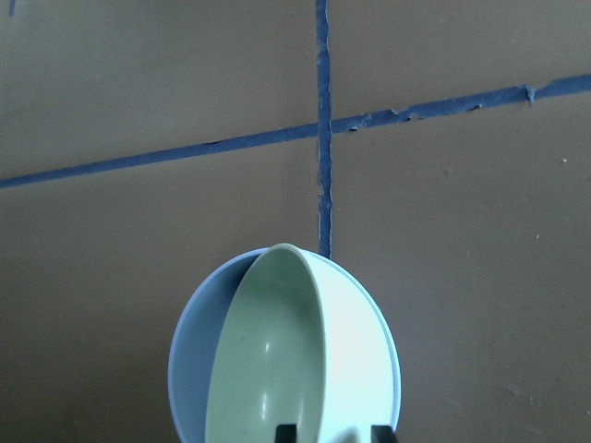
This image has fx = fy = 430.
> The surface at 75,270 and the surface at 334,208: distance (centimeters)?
approx. 25.7 centimeters
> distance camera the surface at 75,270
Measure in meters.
approx. 0.392 meters
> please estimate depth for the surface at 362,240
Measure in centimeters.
approx. 27.8 centimeters
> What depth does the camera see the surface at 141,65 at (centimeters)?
approx. 39.2 centimeters
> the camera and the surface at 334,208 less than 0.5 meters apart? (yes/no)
yes
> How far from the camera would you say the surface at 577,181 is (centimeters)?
approx. 23.0 centimeters
